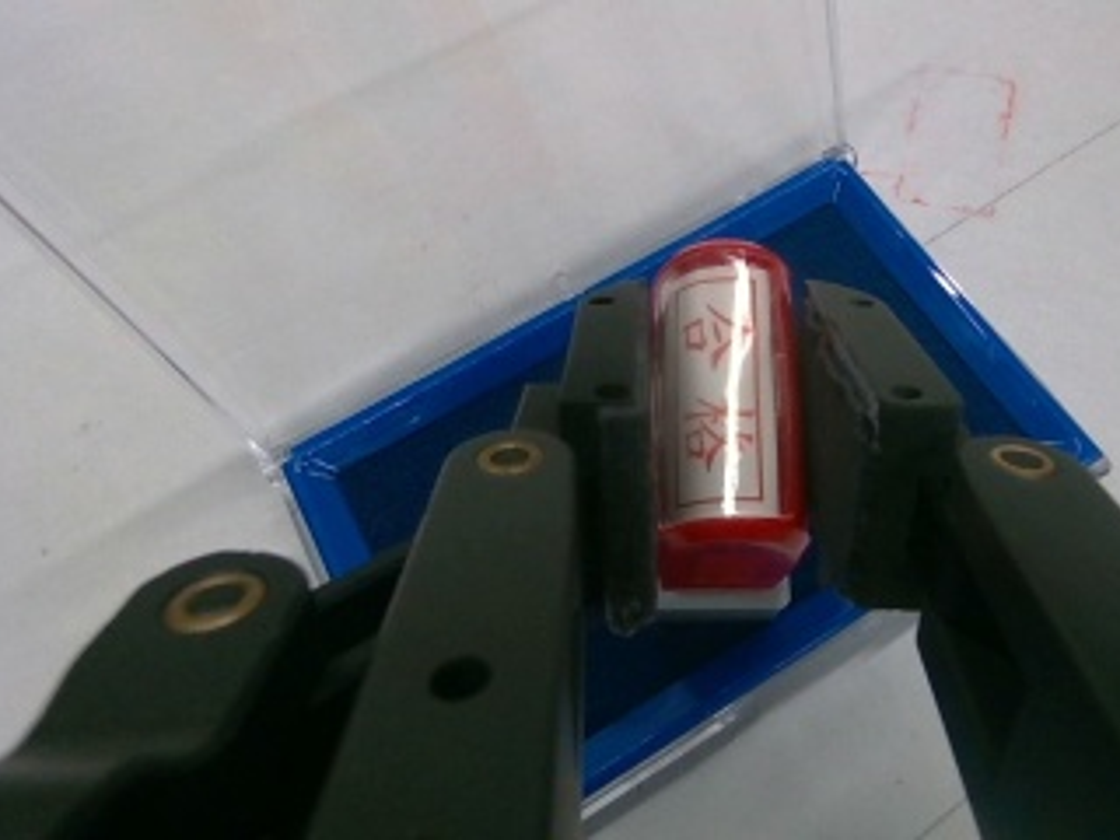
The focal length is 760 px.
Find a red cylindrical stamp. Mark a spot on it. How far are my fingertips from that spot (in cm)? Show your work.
Where the fingertips would meet: at (705, 387), depth ≈ 10.8 cm
Red cylindrical stamp: at (726, 397), depth ≈ 10.4 cm
Ahead = object depth − fingertip depth = 10.4 − 10.8 = -0.4 cm
Right of the fingertips ≈ 0.3 cm
Down from the fingertips ≈ 0.2 cm
Total distance = √(ahead² + right² + down²) = √((-0.4)² + 0.3² + 0.2²) = 0.5 cm
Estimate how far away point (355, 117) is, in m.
0.196
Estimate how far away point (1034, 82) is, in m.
0.191
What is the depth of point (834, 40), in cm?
19.9
